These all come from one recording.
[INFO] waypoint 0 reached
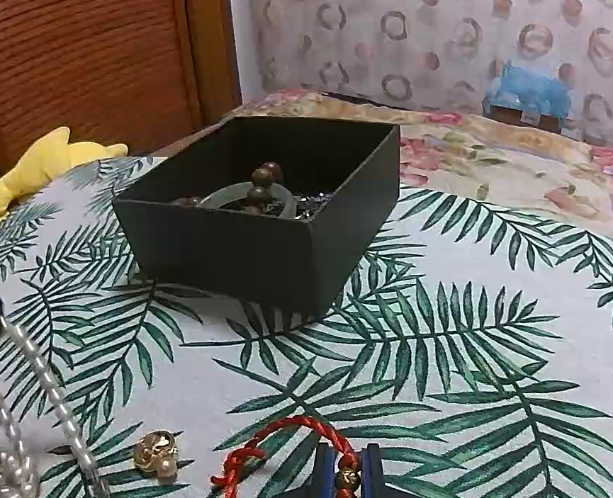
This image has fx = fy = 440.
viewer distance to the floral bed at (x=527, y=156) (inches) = 42.3
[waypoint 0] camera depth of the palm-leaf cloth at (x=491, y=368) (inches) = 7.0
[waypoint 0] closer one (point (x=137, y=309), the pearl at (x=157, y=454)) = pearl at (x=157, y=454)
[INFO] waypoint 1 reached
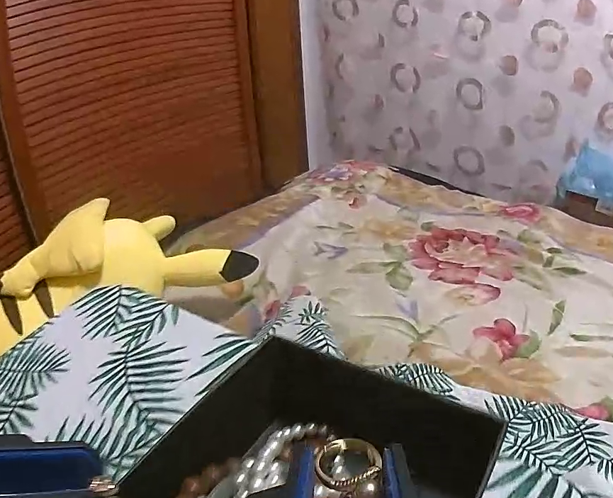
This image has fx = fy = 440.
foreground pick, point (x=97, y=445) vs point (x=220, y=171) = point (x=97, y=445)
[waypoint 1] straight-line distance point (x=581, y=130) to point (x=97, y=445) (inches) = 76.3
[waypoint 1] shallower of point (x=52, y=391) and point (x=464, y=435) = point (x=464, y=435)
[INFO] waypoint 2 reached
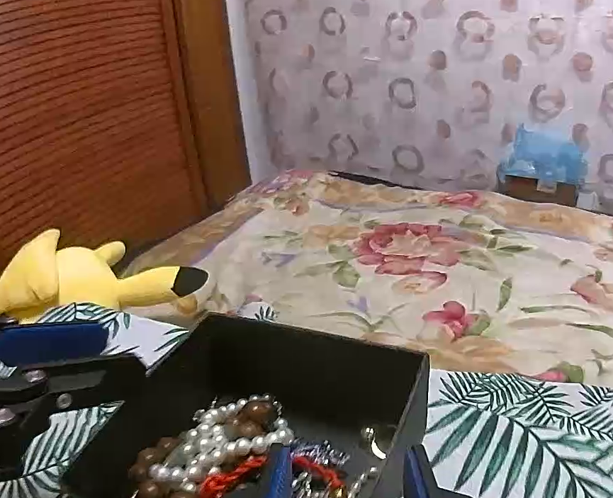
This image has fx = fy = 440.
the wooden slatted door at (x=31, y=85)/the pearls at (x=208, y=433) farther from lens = wooden slatted door
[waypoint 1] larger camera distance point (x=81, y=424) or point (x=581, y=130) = point (x=581, y=130)
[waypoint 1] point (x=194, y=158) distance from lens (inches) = 46.2
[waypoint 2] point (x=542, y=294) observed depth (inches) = 31.1
